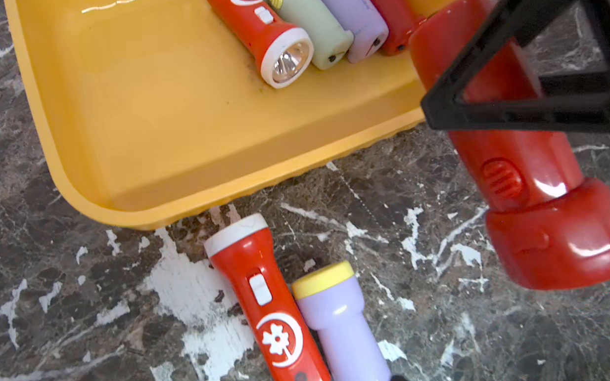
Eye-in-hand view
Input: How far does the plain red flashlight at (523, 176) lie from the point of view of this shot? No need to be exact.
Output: 154 mm
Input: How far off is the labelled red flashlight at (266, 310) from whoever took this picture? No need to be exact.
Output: 214 mm
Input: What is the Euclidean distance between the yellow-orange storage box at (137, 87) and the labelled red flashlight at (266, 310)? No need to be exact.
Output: 210 mm
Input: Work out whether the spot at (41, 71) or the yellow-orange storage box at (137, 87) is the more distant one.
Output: The yellow-orange storage box at (137, 87)
